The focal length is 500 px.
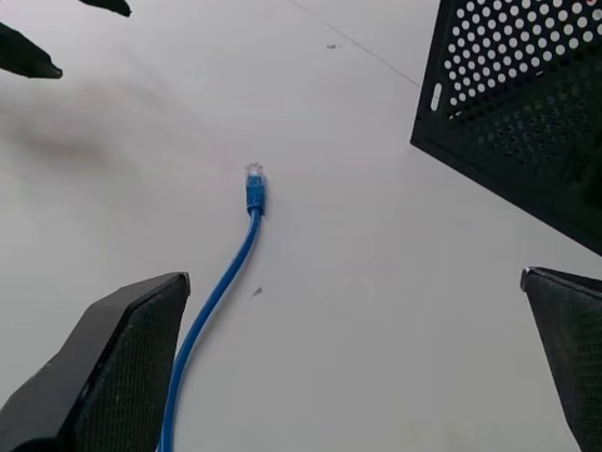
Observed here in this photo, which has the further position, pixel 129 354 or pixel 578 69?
pixel 578 69

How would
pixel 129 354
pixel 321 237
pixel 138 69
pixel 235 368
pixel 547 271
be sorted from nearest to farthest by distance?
pixel 129 354, pixel 547 271, pixel 235 368, pixel 321 237, pixel 138 69

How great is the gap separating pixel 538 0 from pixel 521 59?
0.093 ft

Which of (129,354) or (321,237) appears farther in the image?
(321,237)

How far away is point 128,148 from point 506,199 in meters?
0.237

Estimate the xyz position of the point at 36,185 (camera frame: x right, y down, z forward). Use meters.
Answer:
(-0.154, -0.023, 0.290)

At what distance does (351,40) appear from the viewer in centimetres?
44.2

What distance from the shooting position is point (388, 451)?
179mm

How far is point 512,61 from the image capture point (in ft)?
0.845

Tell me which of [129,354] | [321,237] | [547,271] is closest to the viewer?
[129,354]

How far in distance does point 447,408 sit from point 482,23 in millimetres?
197

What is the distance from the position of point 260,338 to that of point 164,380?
0.425 feet

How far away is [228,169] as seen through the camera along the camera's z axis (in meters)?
0.303

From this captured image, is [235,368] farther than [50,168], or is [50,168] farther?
[50,168]

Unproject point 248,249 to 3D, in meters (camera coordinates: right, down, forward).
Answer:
(-0.027, 0.012, 0.252)

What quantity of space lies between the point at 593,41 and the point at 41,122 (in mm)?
327

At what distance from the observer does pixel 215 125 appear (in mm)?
339

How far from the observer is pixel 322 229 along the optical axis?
0.873ft

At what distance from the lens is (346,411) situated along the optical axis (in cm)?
19.0

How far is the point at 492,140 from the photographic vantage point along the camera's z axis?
28.6cm

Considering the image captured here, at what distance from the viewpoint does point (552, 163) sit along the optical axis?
0.859 feet

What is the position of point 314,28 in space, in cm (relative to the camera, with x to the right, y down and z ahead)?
(1.3, -18.2, 45.9)

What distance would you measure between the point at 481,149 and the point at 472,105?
0.027 meters
